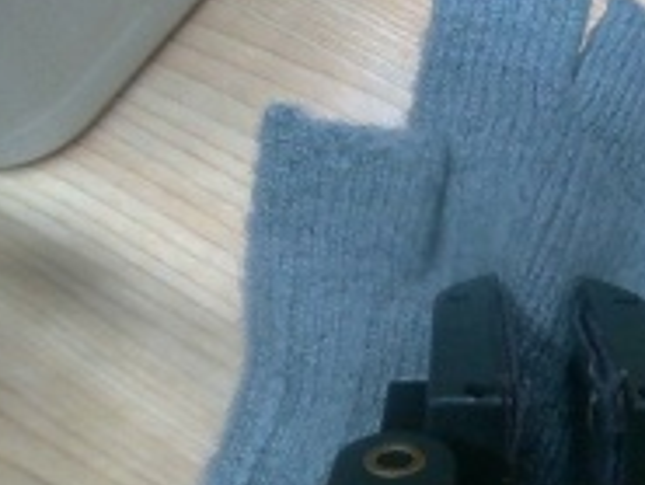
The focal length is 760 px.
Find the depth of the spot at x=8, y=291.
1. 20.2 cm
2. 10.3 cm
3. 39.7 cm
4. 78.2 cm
1
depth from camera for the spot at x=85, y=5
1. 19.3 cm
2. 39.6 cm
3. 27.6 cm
1
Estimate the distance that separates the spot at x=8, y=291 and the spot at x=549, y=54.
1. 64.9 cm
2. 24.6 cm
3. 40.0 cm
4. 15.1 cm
4
